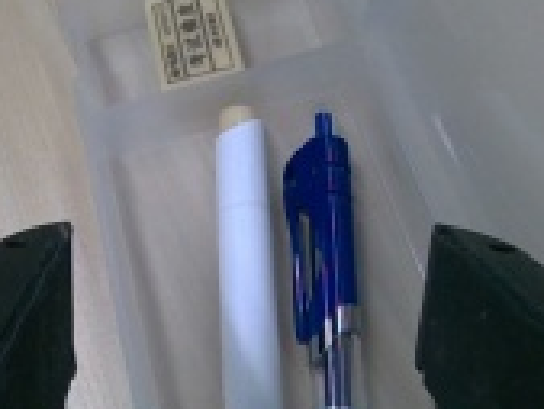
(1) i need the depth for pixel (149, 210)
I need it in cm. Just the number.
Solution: 18.0
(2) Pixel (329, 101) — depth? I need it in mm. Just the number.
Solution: 192
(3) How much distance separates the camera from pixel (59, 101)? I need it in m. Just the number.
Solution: 0.196
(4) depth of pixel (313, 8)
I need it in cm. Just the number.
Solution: 20.7
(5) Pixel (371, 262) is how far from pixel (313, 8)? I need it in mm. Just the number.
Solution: 80
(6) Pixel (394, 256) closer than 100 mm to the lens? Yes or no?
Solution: No.
